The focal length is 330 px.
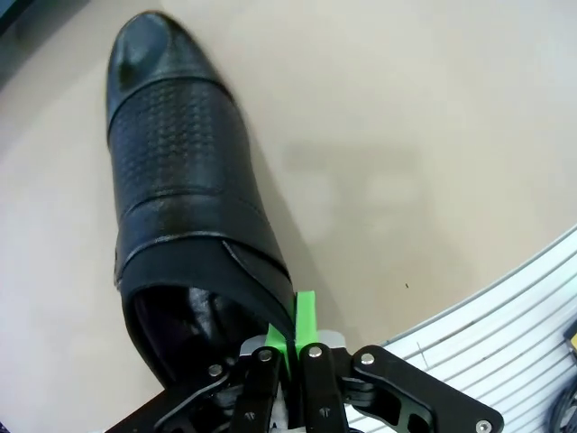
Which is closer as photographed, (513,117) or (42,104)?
(513,117)

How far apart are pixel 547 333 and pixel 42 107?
0.62 m

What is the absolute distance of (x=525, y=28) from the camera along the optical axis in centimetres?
16.9

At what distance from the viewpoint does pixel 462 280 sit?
19.7 cm

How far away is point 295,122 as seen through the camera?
0.19 metres

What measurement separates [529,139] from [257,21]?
0.20 metres

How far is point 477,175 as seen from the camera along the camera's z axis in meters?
0.19

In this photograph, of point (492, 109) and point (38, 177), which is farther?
point (38, 177)

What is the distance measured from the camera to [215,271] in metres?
0.11

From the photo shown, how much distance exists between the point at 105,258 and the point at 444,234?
239 millimetres

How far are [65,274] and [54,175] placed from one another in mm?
82

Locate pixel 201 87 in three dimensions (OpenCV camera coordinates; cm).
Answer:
(-4.8, -7.2, 16.0)

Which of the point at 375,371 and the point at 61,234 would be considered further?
the point at 61,234

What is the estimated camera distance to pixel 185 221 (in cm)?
12.3

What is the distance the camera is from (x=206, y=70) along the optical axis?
170 mm

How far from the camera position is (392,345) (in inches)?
13.61

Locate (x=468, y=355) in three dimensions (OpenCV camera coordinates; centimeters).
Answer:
(21.9, 16.6, 34.0)

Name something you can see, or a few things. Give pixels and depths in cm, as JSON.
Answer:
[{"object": "pointed black dress shoe", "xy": [181, 180], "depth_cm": 13.5}]
